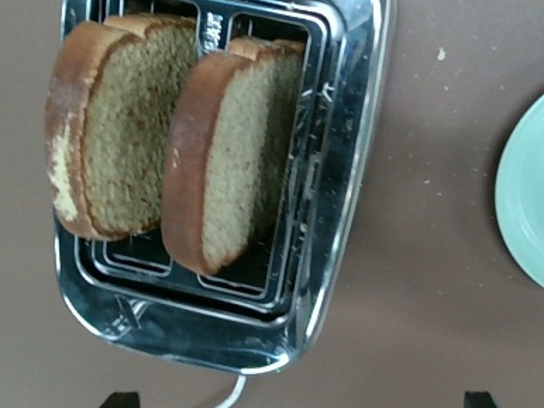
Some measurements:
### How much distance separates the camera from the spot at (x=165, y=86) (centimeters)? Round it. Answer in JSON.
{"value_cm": 28}

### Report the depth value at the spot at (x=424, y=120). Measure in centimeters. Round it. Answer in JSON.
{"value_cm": 42}

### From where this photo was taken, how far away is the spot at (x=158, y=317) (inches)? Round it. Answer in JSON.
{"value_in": 12}

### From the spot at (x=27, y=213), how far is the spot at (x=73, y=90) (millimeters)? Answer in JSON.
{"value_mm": 336}

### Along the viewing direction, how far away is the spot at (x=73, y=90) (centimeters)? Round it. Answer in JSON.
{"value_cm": 23}

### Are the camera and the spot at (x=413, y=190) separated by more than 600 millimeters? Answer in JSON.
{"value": false}

